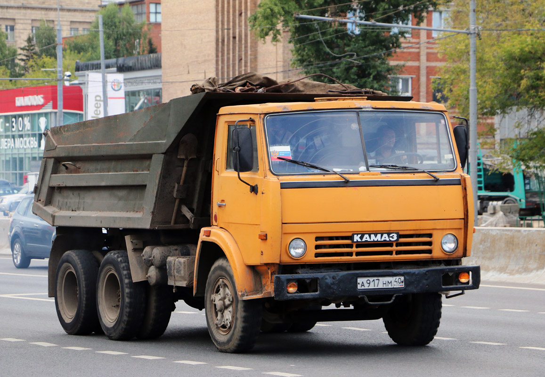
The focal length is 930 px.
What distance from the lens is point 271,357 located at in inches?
335

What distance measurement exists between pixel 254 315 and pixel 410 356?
4.97 feet

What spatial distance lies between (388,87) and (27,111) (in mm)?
38823

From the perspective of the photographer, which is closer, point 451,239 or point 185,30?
point 451,239

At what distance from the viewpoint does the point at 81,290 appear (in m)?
10.7

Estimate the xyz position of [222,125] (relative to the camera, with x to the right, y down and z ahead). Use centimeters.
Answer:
(-48, -60, 885)

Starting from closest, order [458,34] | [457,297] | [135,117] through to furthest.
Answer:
1. [135,117]
2. [457,297]
3. [458,34]

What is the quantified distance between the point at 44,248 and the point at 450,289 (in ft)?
50.0

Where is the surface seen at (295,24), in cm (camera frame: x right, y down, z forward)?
(93, -658, 3731)

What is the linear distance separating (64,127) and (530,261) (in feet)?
29.9

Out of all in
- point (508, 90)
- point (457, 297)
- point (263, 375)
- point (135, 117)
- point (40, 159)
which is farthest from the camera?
point (40, 159)

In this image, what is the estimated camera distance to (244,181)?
323 inches

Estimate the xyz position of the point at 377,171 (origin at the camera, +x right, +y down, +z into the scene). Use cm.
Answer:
(93, -15, 827)

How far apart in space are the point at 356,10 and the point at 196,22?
20.1m

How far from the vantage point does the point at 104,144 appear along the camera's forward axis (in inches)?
414

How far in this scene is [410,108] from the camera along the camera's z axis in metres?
8.68

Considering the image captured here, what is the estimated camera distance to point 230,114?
28.6 feet

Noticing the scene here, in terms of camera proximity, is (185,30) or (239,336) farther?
(185,30)

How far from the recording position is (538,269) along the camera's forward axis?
16.6 m

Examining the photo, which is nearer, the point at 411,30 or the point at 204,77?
the point at 411,30

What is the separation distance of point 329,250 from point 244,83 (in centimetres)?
224

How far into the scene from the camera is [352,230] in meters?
8.05

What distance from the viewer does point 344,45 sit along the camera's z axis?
38688 mm
